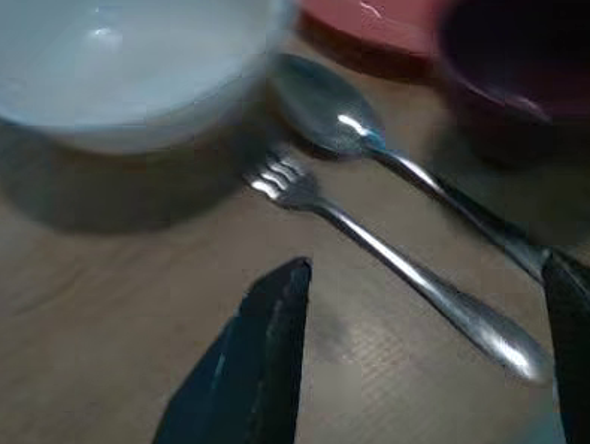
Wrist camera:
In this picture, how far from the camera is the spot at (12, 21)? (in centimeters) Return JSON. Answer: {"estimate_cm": 31.4}
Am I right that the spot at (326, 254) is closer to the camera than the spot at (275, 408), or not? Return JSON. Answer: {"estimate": false}
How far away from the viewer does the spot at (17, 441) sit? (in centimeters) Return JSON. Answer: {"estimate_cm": 23.3}
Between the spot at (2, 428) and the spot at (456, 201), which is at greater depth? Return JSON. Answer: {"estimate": "spot at (456, 201)"}
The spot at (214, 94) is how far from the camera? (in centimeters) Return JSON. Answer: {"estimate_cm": 26.8}
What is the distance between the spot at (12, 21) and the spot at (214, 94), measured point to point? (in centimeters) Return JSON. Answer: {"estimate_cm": 12.2}
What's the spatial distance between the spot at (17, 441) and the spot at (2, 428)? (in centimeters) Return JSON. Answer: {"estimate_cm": 0.8}
